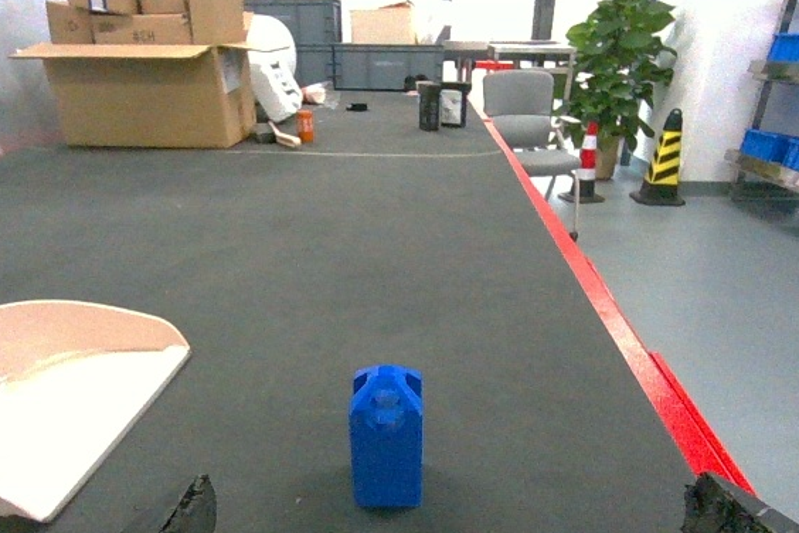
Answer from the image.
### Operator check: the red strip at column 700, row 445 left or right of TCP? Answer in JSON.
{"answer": "right"}

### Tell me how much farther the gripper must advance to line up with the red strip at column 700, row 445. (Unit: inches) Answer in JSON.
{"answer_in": 10.4}

